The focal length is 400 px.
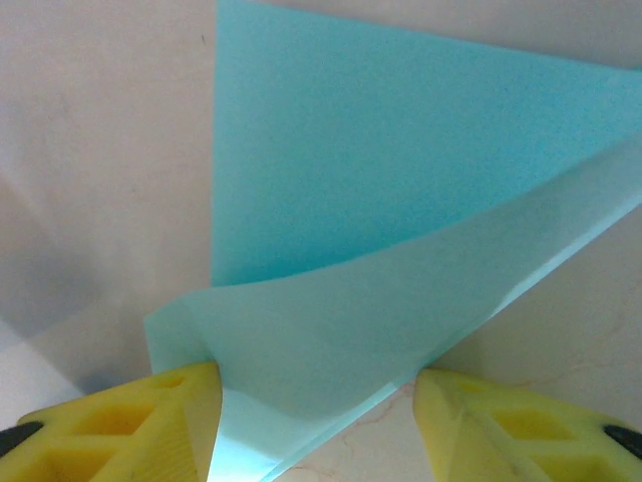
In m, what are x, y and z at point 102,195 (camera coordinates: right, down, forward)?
(-0.065, -0.014, 0.118)

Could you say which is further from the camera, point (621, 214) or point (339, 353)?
point (339, 353)

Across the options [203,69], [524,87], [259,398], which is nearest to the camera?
[524,87]

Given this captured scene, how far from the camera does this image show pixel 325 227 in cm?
8.5

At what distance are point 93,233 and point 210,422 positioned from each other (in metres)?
0.076

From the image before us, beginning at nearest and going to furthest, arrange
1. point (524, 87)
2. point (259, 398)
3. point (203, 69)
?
point (524, 87)
point (203, 69)
point (259, 398)

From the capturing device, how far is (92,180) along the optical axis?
118mm

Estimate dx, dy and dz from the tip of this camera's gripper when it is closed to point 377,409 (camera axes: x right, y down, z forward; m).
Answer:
(0.013, 0.009, 0.005)

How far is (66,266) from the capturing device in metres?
0.141

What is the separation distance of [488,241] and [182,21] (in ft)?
0.258

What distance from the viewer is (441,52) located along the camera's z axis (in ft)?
0.216

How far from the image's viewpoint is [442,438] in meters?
0.082

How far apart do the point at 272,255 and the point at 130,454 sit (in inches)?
1.96

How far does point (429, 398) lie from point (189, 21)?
9.8cm

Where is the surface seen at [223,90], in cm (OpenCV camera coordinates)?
(-2.1, -3.3, 8.7)

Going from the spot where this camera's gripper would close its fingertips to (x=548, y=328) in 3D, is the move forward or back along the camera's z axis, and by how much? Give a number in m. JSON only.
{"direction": "back", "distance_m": 0.020}

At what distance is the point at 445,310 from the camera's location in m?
0.080

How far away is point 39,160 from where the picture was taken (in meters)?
0.126

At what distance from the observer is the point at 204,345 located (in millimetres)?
116

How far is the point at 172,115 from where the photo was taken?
9.6cm

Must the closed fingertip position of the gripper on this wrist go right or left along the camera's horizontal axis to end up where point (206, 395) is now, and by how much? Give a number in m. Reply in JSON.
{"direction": "left", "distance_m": 0.025}

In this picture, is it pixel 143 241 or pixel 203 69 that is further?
pixel 143 241

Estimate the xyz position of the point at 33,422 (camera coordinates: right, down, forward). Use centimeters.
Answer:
(-4.7, 3.0, 6.4)

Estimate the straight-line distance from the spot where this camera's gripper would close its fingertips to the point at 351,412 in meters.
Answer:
0.015

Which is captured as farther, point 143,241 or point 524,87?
point 143,241

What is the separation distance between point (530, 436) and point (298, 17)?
0.089 metres
